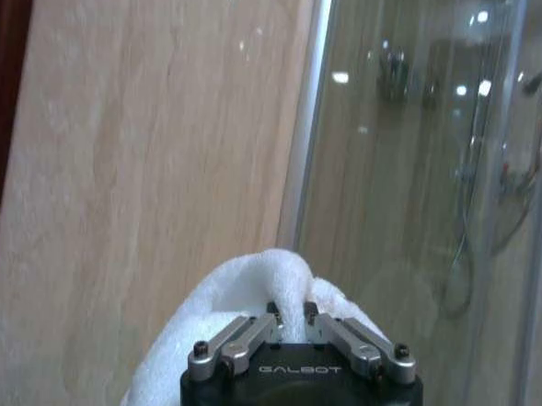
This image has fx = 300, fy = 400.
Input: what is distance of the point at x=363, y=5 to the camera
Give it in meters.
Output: Close to 0.658 m.
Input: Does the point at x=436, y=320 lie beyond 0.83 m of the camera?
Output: no
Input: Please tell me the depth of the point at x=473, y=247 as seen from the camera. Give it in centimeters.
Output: 50.6 cm.
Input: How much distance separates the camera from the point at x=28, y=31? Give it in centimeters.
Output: Close to 25.5 cm.
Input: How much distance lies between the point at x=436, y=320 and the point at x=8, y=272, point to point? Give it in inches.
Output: Straight line: 23.4 in.
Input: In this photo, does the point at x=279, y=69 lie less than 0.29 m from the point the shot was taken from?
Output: no
